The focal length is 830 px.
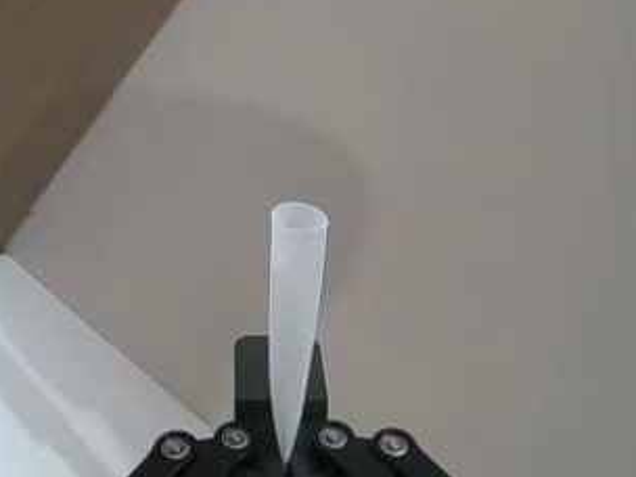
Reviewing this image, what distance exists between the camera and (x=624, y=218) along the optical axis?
69.0 centimetres

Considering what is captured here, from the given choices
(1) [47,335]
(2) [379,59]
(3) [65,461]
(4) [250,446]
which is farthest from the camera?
(2) [379,59]

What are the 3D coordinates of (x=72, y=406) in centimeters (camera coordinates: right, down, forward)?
(-17.7, 12.1, 58.8)

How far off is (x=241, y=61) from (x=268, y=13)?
0.049 meters

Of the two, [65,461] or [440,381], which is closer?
[65,461]

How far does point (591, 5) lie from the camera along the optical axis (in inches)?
26.94

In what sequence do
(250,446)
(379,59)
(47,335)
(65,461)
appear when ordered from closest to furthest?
(250,446), (65,461), (47,335), (379,59)

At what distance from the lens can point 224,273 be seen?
2.417ft

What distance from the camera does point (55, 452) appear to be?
0.516 metres

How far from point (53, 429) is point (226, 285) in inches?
9.26

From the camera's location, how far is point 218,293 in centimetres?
73.8

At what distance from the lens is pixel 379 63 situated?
71.2 cm

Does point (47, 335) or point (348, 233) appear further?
point (348, 233)

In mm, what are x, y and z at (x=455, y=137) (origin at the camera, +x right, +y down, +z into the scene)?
(115, -87, 707)

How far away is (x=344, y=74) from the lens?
716mm

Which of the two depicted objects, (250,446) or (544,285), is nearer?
(250,446)

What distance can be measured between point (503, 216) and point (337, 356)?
7.26 inches

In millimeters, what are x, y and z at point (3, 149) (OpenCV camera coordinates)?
(-250, -70, 632)

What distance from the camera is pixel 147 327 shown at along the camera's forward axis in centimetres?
74.7

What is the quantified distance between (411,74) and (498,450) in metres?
0.325

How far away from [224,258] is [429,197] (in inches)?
7.37

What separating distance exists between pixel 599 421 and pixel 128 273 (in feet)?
1.380

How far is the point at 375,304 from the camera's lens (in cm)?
72.2
